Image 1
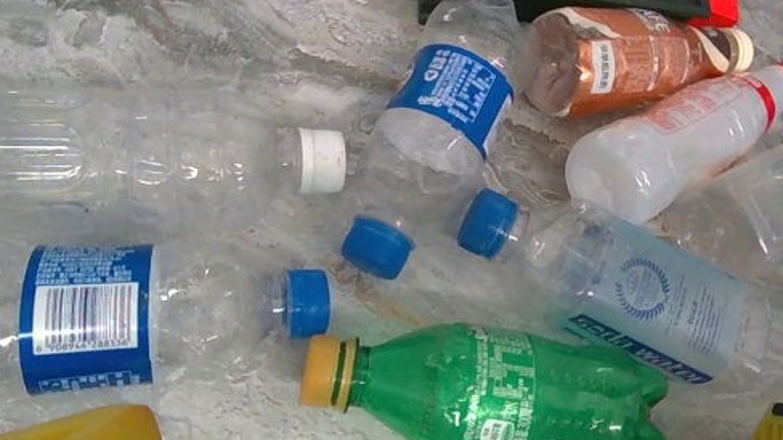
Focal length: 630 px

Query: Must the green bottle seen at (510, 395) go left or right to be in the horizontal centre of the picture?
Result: left
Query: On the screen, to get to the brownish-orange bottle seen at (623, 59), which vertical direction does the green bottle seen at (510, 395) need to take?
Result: up
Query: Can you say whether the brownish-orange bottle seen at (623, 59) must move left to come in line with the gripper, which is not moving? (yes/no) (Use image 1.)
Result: Yes.
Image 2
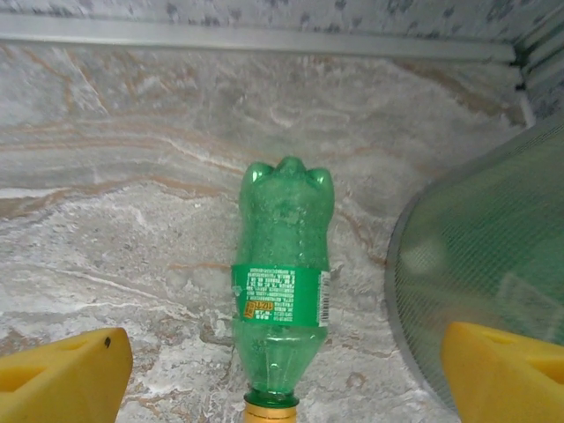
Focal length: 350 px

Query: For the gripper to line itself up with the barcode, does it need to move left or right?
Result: right
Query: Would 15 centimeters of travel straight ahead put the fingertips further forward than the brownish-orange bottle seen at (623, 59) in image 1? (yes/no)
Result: No.
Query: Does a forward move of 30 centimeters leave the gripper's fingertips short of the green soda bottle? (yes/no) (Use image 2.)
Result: No.
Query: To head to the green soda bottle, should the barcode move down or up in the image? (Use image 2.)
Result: up
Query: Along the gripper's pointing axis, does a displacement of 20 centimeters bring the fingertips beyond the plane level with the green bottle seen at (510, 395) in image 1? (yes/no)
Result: Yes.
